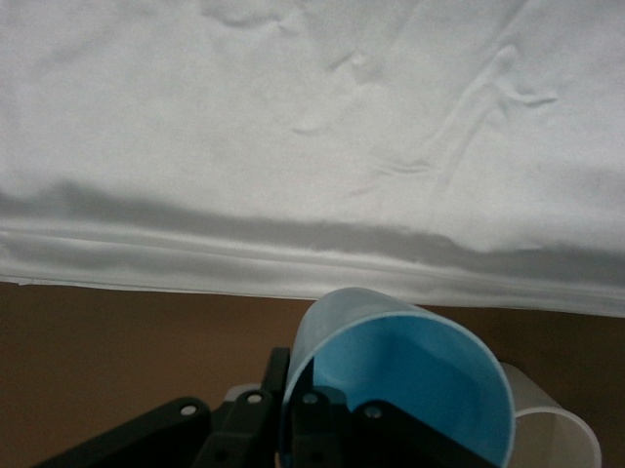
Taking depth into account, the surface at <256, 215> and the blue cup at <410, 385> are 194 millimetres apart.
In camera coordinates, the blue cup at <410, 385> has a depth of 188 millimetres.
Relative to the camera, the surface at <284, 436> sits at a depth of 122 millimetres.
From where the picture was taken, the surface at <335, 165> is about 324 millimetres away.
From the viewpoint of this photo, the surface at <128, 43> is 312 millimetres away.
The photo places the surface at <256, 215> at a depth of 327 millimetres.
